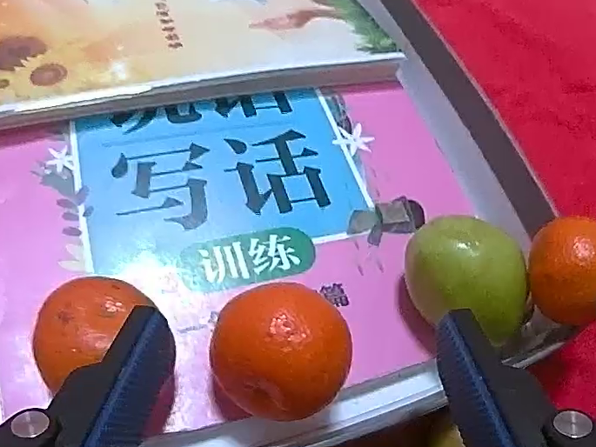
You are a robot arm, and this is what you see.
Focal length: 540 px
1. Compared with the tray near 25,209, is the orange near 282,343 on the right or the left in the picture?
A) right
B) left
A)
2. Check this for me: is the orange near 282,343 narrower than 2 cm?
A) No
B) Yes
A)
3. Which way in the image, up or down, should the robot move the tray near 25,209 to put it at the orange near 282,343?
A) down
B) up
A)
